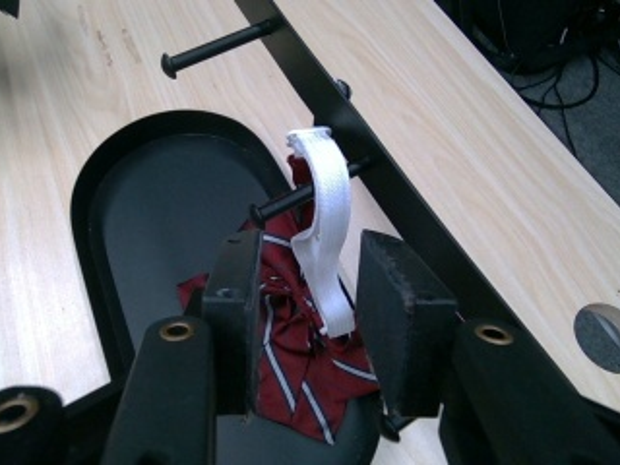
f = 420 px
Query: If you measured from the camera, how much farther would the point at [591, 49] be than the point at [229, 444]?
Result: about 108.4 centimetres
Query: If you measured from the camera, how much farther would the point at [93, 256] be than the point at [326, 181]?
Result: about 16.7 centimetres
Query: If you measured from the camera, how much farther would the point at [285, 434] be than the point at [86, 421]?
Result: about 20.2 centimetres
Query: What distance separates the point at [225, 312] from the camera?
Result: about 7.1 centimetres
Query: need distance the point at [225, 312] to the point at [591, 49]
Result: about 162.7 centimetres
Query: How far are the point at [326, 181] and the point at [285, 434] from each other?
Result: about 19.4 centimetres
